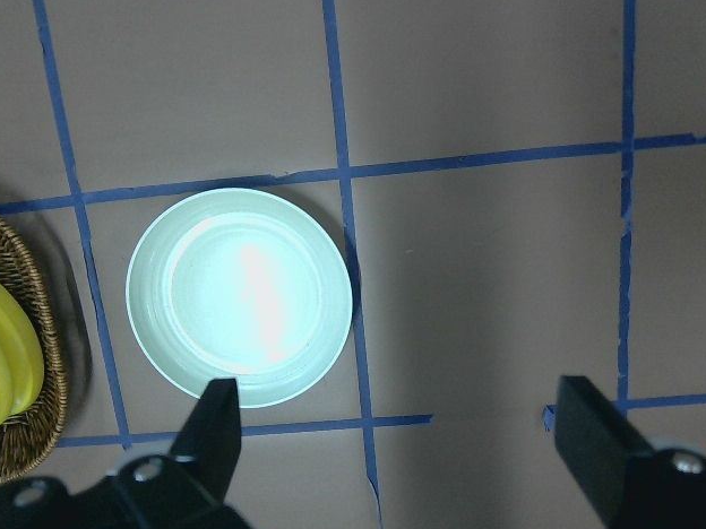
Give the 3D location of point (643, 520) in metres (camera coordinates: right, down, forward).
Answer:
(0.043, 0.038, 0.078)

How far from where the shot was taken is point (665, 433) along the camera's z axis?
49.3cm

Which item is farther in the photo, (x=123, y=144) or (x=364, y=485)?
(x=364, y=485)

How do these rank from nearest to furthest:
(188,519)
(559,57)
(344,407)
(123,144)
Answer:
1. (188,519)
2. (559,57)
3. (123,144)
4. (344,407)

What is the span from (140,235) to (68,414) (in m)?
0.196

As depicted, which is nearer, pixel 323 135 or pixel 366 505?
pixel 323 135

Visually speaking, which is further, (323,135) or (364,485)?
(364,485)

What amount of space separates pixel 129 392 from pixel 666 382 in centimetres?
50.3

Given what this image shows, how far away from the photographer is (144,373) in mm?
500

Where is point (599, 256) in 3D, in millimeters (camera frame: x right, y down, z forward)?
(214, -7, 459)

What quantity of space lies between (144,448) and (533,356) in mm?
382

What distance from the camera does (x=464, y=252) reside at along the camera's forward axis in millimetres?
462

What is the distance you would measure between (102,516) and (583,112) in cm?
44.4

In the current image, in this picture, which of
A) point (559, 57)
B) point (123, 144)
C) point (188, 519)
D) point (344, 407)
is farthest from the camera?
point (344, 407)

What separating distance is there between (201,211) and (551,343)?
330mm

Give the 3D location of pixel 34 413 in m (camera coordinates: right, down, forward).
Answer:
(-0.299, 0.140, 0.498)

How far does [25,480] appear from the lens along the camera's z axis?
0.313 ft

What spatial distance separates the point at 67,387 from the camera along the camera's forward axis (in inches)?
19.94

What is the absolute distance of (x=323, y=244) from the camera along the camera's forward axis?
1.466 feet

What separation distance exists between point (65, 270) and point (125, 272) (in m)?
0.055

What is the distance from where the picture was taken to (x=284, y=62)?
1.419ft

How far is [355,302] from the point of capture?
476 millimetres

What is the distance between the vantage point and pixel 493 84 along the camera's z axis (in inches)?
16.93
